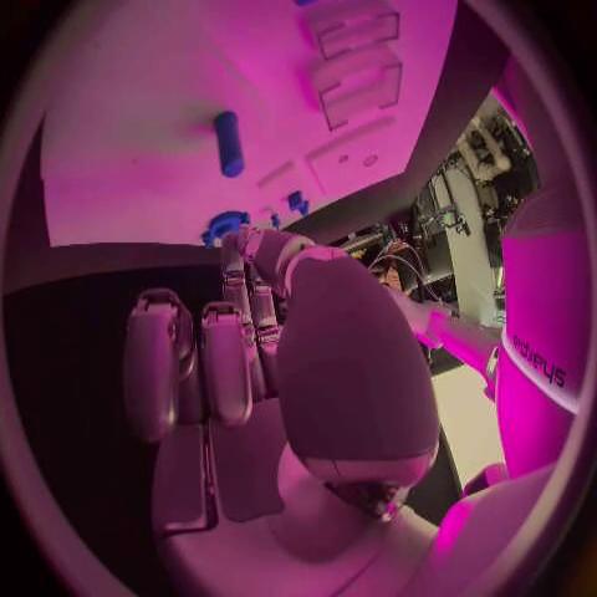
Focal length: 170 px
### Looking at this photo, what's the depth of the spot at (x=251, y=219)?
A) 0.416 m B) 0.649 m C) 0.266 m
C) 0.266 m

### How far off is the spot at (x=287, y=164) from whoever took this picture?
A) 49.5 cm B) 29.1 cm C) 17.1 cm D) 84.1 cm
C) 17.1 cm

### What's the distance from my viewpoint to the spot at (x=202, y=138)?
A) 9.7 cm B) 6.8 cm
A) 9.7 cm

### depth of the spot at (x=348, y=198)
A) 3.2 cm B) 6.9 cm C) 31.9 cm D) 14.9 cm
C) 31.9 cm

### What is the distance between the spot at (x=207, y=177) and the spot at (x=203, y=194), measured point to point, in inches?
1.0 in.

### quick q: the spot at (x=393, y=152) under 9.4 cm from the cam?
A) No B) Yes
A) No

